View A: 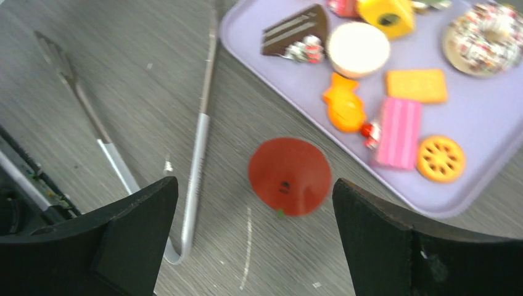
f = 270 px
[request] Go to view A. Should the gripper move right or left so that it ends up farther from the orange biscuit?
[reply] left
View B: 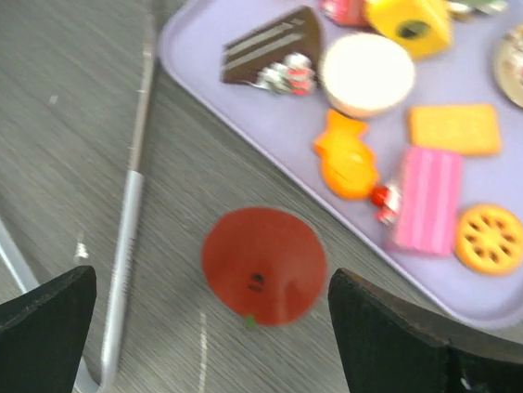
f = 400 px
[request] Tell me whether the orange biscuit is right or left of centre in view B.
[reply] right
